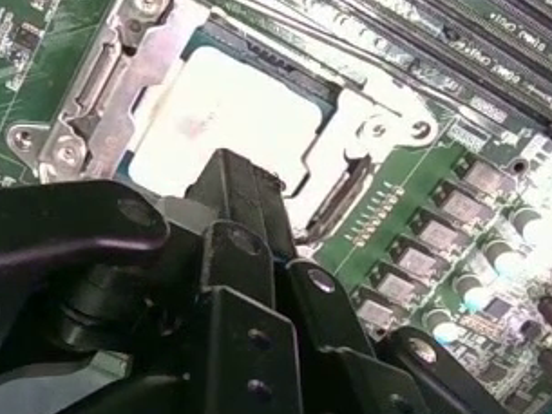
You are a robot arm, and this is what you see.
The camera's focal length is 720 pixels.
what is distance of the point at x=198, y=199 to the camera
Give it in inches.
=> The point at x=198, y=199 sits about 5.9 inches away.
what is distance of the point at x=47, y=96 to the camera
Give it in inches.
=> The point at x=47, y=96 sits about 7.5 inches away.
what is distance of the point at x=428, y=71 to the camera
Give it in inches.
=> The point at x=428, y=71 sits about 7.8 inches away.
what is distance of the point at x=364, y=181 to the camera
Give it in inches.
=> The point at x=364, y=181 sits about 8.0 inches away.
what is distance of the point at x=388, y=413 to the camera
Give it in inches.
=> The point at x=388, y=413 sits about 3.6 inches away.
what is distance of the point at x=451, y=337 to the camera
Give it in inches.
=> The point at x=451, y=337 sits about 9.1 inches away.
